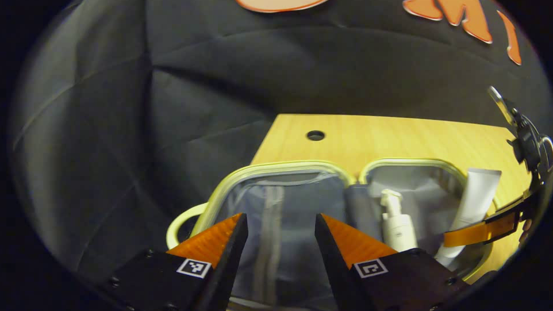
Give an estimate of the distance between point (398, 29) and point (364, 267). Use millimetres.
Roughly 553 mm.
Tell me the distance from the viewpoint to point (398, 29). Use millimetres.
Roughly 286 mm.
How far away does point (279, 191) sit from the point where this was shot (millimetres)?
Roughly 344 mm.
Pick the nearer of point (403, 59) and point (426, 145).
Point (403, 59).
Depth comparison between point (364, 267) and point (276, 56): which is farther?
Point (276, 56).
